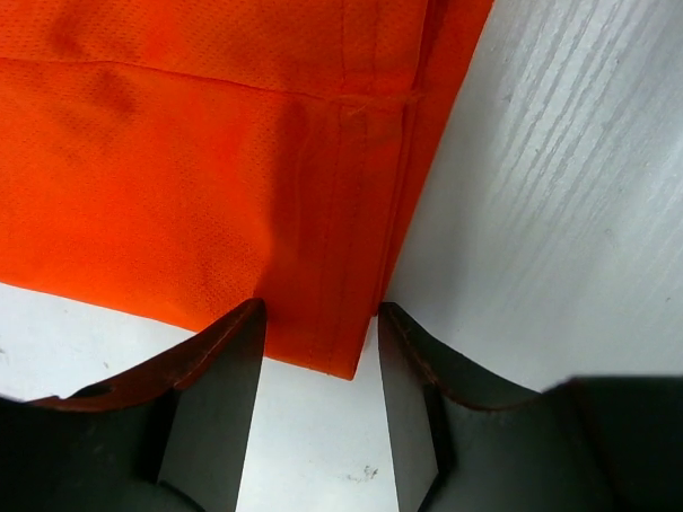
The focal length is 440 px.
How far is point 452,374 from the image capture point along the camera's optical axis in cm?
8.4

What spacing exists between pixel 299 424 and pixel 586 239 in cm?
13.6

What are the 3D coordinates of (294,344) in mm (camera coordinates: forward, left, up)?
(157, 17, -32)

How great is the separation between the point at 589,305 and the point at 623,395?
114mm

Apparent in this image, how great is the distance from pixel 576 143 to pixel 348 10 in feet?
0.215

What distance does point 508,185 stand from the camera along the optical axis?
0.398ft

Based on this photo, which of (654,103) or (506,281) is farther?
(506,281)

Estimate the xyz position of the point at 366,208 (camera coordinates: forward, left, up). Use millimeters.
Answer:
(126, -7, 14)

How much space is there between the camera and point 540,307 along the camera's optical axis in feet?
0.453

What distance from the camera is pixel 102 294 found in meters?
0.166

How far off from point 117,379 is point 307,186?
0.230 feet

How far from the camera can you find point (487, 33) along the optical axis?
104 millimetres

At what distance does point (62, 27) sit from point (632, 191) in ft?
0.513

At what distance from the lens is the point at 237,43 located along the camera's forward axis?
111 mm

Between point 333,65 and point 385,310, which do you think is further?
point 385,310

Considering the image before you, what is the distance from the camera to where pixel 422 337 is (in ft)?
0.349

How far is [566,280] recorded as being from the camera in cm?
13.1

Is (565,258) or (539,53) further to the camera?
(565,258)

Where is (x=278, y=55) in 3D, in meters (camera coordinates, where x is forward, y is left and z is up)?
(0.111, 0.016, 0.051)

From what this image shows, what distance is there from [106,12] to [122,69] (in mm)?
14

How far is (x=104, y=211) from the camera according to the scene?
14.8 cm
